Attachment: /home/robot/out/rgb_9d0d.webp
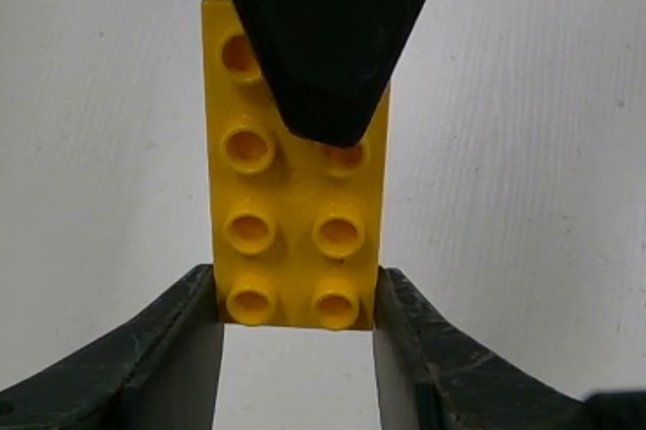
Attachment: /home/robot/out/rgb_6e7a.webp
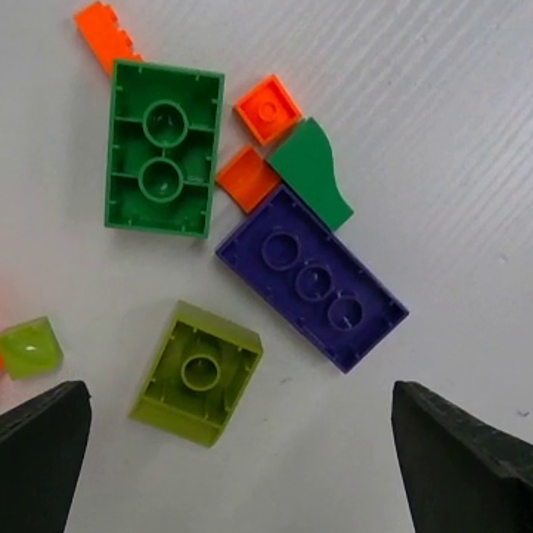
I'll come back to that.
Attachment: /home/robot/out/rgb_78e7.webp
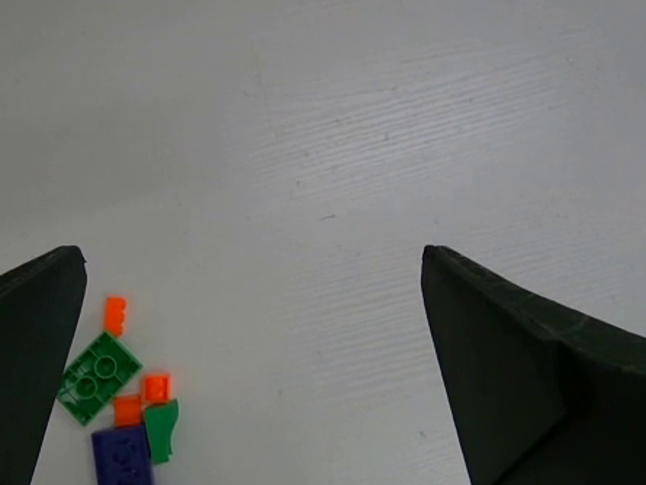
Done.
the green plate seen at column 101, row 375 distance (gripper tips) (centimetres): 22.5
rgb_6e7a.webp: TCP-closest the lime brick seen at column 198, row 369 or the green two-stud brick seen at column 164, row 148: lime brick
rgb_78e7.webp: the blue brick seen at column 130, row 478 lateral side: left
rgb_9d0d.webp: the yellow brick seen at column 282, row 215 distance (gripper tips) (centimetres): 2.6
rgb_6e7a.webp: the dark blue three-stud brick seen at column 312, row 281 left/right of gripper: right
